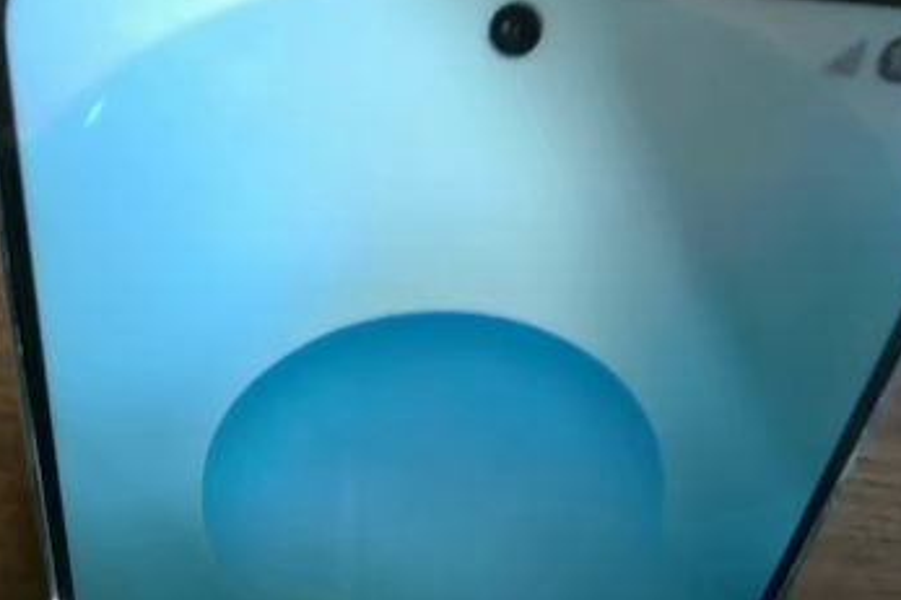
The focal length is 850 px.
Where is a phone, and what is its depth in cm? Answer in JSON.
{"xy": [486, 206], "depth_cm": 5.9}
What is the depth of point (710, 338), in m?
0.064
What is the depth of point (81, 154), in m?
0.058
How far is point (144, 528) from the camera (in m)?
0.075
